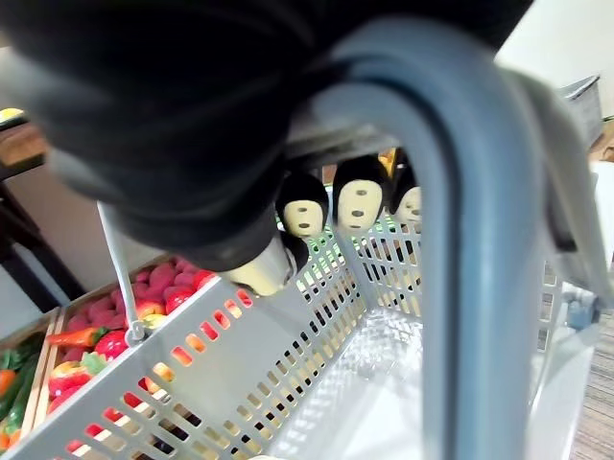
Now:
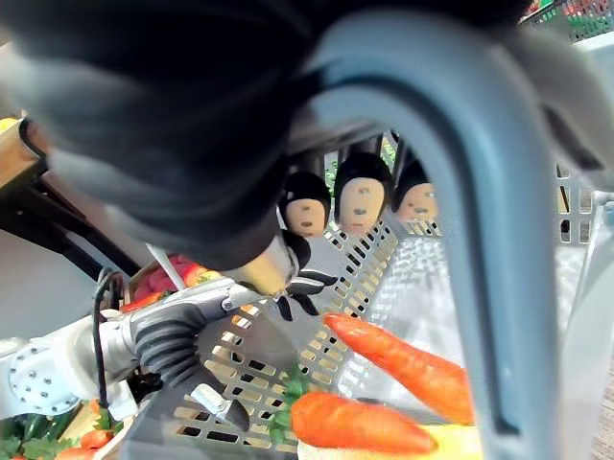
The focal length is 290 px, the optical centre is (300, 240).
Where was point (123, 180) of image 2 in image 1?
on the gripper
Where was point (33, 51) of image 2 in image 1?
on the gripper
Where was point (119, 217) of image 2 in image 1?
on the gripper
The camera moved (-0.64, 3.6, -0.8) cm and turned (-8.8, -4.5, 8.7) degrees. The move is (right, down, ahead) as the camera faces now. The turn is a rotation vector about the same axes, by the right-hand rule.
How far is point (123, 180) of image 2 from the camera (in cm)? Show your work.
In image 1: it moves with the camera, so can't triangulate
Estimated depth ≈ 5.9 cm
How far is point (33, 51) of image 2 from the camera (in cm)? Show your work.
In image 1: it moves with the camera, so can't triangulate
Estimated depth ≈ 4.3 cm
